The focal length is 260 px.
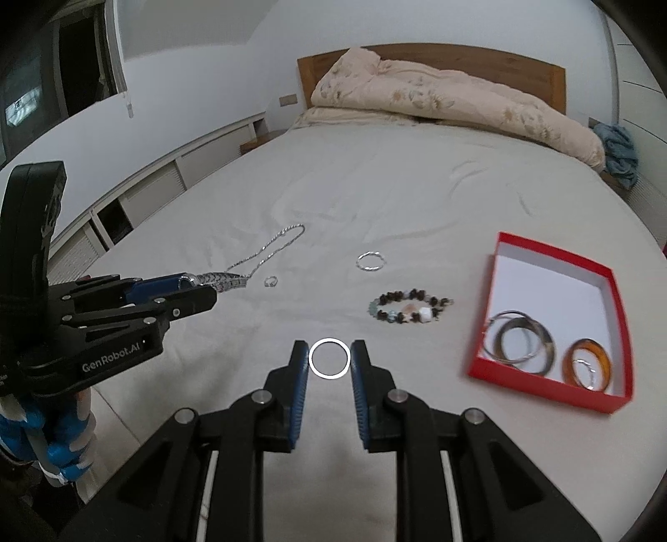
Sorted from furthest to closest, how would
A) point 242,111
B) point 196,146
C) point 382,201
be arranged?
point 242,111 → point 196,146 → point 382,201

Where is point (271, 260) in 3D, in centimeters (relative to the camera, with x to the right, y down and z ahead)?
(-8.9, -3.0, 38.4)

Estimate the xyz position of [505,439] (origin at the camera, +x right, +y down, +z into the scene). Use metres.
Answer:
(0.049, 0.044, 0.048)

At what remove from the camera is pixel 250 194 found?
0.615 meters

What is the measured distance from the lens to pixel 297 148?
0.924 meters

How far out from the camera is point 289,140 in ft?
3.588

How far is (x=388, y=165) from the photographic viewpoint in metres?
0.615

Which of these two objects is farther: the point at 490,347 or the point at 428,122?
the point at 428,122

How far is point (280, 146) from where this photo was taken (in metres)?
1.022

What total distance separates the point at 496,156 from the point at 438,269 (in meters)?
0.642

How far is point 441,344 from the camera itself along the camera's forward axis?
0.771 ft

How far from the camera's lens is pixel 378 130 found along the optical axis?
3.260ft

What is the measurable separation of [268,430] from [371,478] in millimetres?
154

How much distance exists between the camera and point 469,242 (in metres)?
0.341

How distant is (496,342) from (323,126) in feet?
4.571

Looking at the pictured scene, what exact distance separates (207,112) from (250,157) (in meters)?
0.860

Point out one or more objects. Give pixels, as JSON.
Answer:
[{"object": "thin plain silver ring", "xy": [359, 263]}]

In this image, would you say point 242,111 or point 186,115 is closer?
point 186,115
